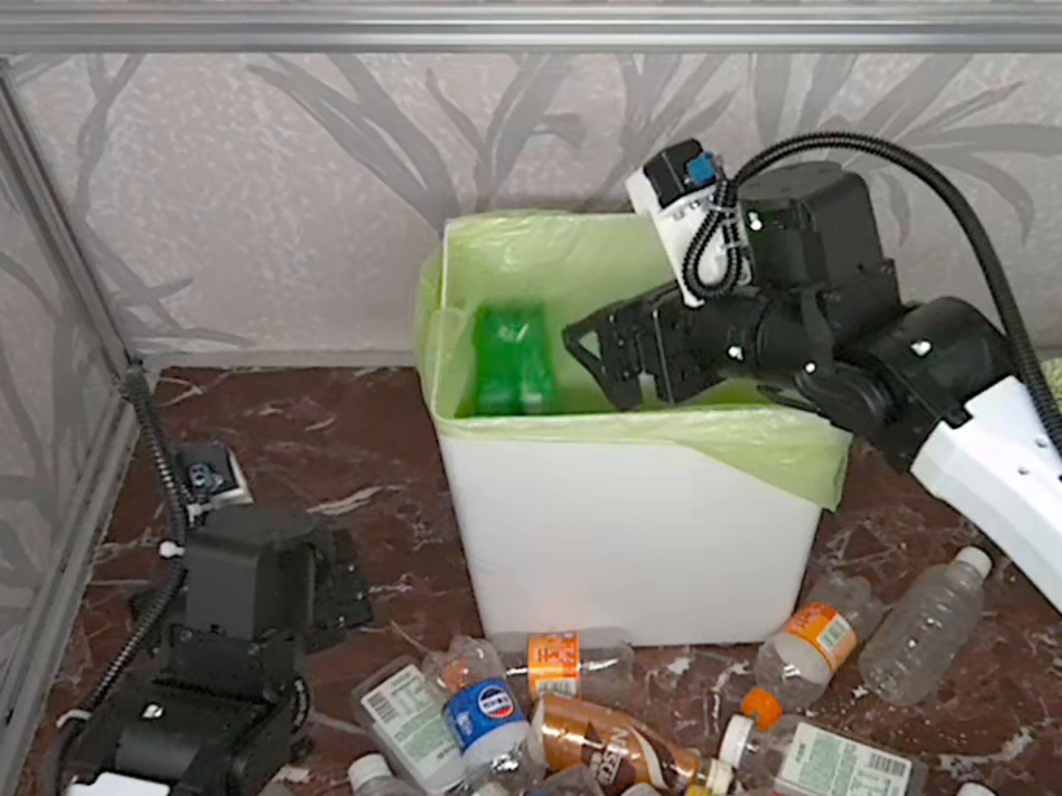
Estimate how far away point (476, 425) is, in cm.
76.4
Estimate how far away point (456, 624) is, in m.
1.029
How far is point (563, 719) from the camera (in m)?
0.898
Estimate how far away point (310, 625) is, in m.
0.727
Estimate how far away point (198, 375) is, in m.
1.256
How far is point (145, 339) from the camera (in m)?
1.258
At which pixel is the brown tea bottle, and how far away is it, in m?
(571, 728), 0.898 m
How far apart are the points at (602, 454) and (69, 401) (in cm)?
70.0
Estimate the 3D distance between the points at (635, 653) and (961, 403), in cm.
49.4
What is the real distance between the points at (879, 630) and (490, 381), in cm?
39.4
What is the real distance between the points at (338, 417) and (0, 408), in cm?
31.1
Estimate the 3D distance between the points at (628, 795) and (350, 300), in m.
0.634
